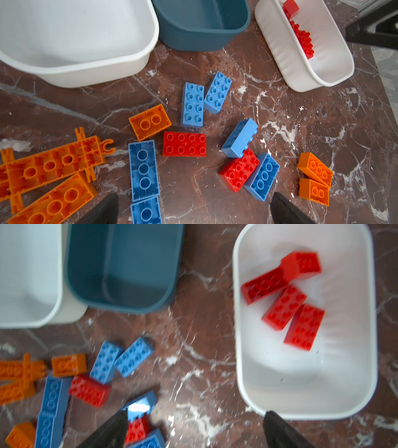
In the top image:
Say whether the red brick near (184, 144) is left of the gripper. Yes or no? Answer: yes
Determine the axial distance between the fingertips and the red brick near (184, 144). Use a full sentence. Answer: The forward distance from the fingertips along the gripper's axis to the red brick near (184, 144) is 11.7 cm.
